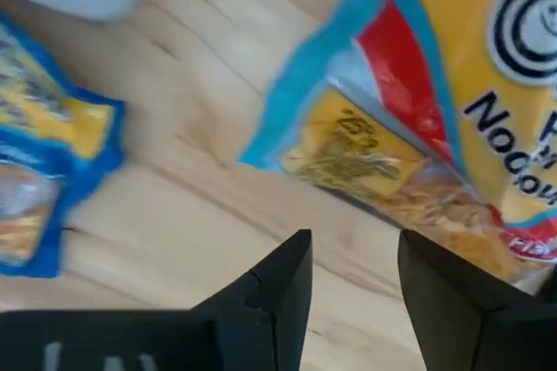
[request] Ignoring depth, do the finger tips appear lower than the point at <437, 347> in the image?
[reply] No.
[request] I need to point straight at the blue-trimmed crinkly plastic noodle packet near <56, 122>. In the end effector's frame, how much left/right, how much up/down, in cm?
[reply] Move 14 cm left and 3 cm up.
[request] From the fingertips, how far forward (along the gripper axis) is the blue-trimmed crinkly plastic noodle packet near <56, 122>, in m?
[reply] 0.06 m forward.
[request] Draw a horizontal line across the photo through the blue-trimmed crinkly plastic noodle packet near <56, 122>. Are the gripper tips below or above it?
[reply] The gripper tips appear below the blue-trimmed crinkly plastic noodle packet near <56, 122> in the photo.
